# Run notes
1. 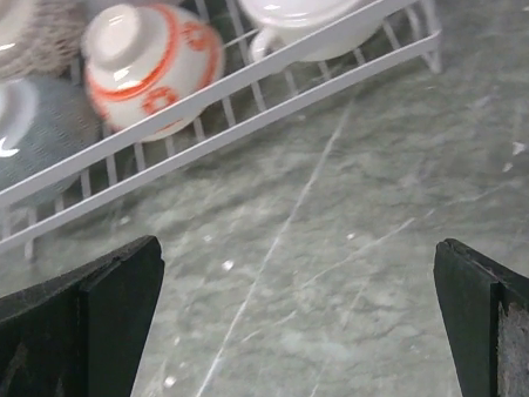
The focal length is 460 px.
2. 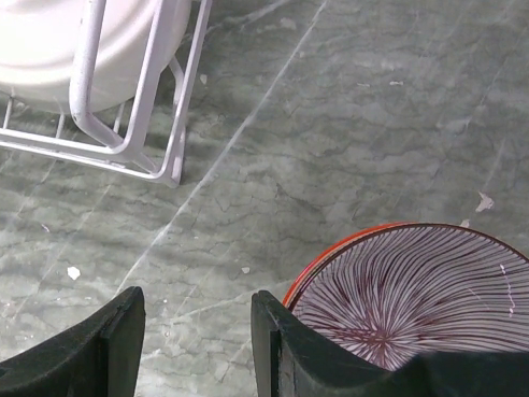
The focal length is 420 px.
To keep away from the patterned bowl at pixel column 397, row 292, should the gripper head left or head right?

Left.

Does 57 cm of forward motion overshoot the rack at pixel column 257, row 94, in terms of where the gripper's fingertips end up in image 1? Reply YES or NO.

YES.

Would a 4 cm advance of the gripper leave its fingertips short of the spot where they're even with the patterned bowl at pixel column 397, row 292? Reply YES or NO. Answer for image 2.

NO.

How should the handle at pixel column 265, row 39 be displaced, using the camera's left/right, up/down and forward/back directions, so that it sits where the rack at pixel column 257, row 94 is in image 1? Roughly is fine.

2 cm left, 2 cm down, 8 cm forward.

